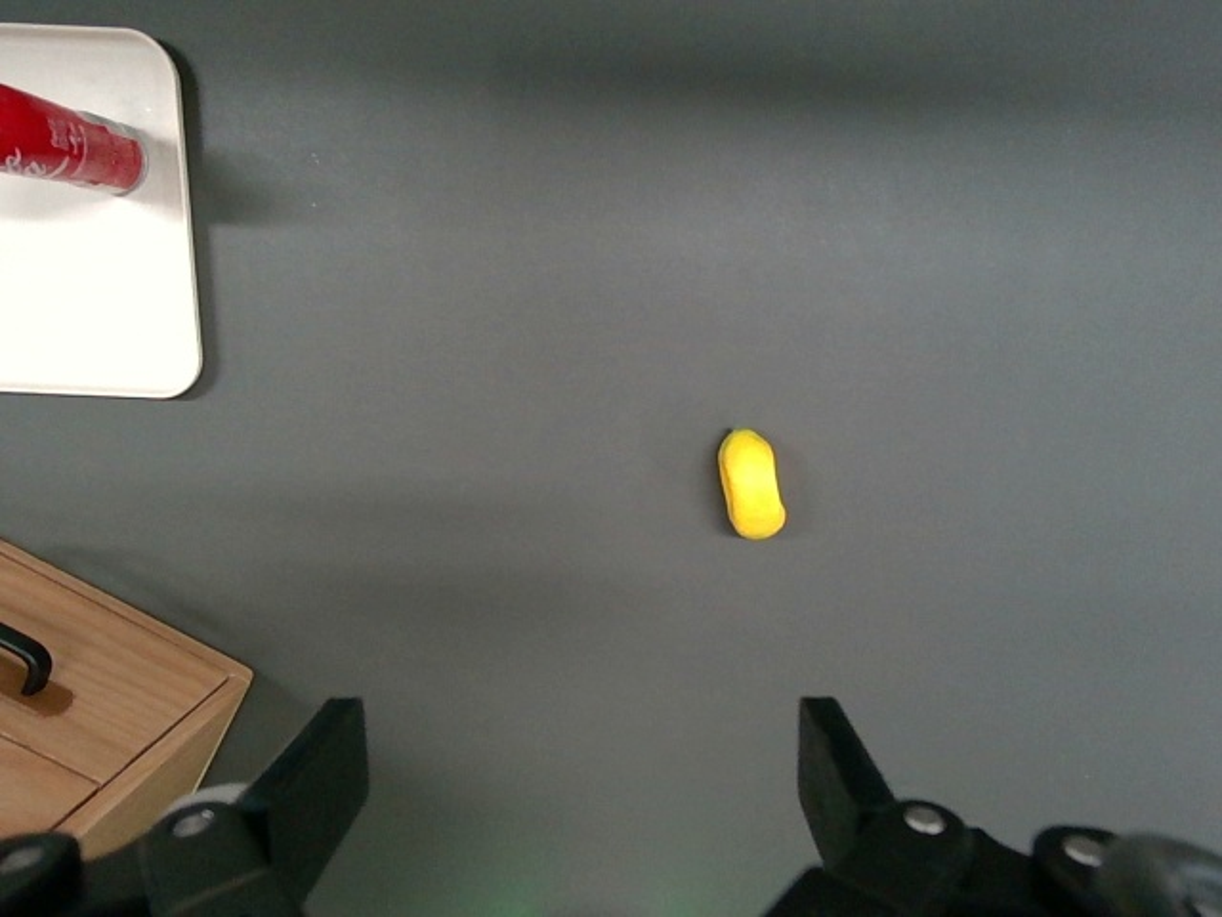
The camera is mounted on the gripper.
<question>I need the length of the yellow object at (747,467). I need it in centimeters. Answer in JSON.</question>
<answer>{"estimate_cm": 8.4}</answer>
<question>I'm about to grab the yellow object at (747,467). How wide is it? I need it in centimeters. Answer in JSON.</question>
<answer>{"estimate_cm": 3.9}</answer>
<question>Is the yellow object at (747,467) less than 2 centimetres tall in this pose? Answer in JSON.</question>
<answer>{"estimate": false}</answer>
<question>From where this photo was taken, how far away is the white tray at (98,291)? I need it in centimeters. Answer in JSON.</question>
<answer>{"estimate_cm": 56.7}</answer>
